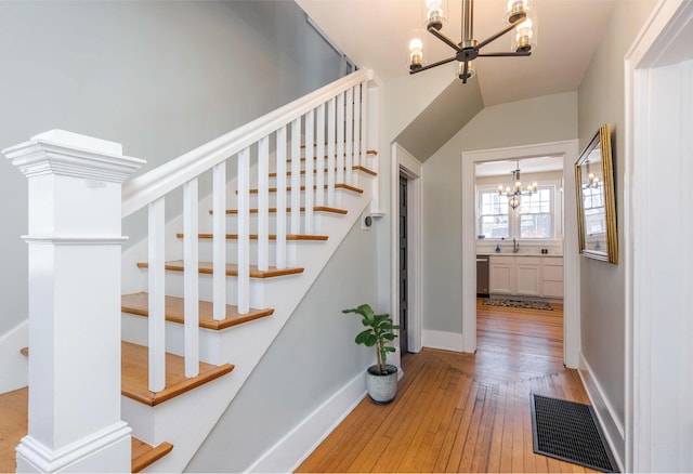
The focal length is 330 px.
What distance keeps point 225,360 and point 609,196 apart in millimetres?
2163

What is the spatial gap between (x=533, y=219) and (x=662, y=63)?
636 cm

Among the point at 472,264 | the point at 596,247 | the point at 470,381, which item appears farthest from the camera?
the point at 472,264

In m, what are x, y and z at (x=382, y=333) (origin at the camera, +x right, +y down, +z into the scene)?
(0.26, 0.70, 2.40)

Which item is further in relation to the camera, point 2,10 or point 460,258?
point 460,258

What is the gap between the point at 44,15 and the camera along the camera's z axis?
5.18 ft

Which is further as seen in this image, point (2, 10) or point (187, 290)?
point (2, 10)

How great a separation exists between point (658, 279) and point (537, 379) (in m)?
1.78

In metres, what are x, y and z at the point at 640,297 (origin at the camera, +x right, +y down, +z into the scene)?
(1.31, 0.27, 1.48)

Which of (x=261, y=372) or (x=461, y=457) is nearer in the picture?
(x=261, y=372)

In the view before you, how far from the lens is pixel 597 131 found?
226cm

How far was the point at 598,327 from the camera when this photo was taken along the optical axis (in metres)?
2.32

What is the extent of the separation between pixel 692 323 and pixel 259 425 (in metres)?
1.94

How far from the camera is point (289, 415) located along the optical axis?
173 cm

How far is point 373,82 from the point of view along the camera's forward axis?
8.85ft

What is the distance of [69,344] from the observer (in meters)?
0.80

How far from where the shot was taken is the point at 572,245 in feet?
10.0

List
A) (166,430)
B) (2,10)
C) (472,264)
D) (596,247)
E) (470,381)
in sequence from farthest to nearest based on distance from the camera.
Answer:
(472,264)
(470,381)
(596,247)
(2,10)
(166,430)

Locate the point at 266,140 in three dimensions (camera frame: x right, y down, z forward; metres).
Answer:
(-0.38, -0.46, 1.58)

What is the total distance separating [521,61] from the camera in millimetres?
2539

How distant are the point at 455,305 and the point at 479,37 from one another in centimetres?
249

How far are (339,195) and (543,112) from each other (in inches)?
92.6

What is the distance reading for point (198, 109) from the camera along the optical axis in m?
2.33
